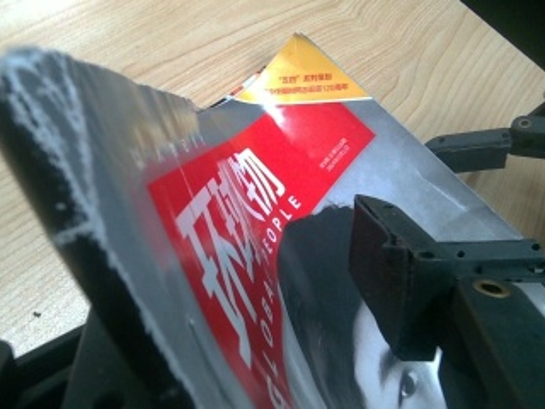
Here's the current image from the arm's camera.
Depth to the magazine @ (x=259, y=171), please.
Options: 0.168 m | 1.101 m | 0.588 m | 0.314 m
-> 0.168 m
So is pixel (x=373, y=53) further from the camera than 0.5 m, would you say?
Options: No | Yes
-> No
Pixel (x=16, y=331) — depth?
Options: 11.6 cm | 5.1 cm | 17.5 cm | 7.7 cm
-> 11.6 cm
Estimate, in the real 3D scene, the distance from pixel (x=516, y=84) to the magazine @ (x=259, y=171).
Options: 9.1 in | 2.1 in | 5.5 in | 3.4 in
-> 9.1 in
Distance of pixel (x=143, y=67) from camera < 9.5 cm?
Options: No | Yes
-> No
